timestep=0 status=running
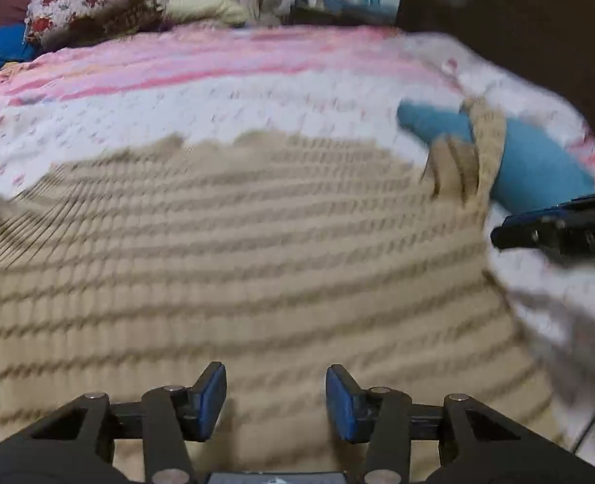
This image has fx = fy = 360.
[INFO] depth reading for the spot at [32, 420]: 5.4 in
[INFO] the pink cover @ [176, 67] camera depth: 24.8 in
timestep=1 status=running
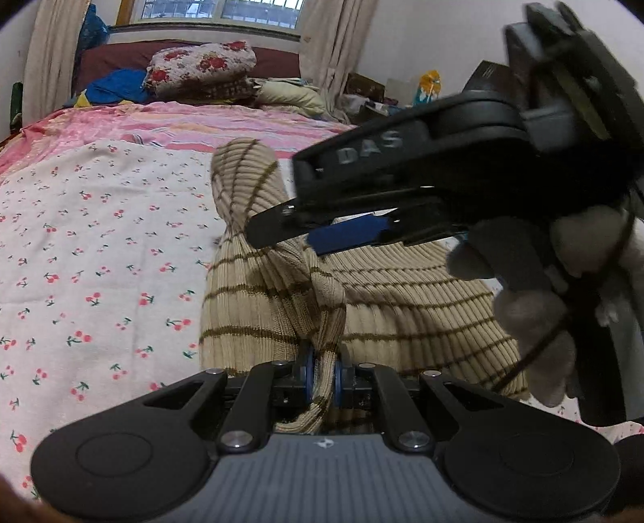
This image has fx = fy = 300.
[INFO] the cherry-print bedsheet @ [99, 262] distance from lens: 8.8 in
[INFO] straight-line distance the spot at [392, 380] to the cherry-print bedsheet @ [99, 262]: 10.5 in
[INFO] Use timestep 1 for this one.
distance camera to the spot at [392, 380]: 3.5 in
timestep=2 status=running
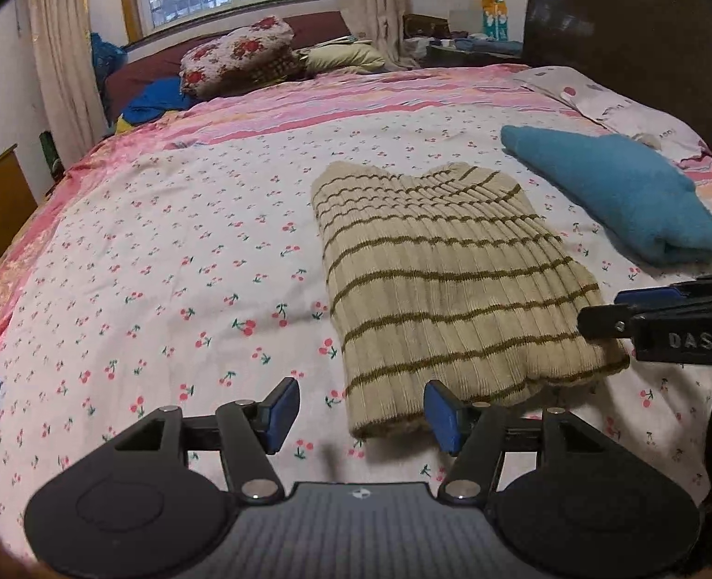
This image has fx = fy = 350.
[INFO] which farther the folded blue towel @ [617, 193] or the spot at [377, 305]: the folded blue towel @ [617, 193]
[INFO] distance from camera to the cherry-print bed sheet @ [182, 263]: 12.4 in
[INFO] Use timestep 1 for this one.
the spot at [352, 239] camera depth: 7.2 in
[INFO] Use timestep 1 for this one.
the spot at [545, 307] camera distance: 3.7 in
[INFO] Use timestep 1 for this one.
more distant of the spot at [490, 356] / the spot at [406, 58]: the spot at [406, 58]
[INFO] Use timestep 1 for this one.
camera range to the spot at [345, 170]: 3.8 in
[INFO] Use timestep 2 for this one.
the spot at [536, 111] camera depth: 27.9 in
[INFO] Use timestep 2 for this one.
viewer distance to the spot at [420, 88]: 32.4 in
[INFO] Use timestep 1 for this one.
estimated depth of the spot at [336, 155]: 3.9 in
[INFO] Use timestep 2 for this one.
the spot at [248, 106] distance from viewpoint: 32.4 in
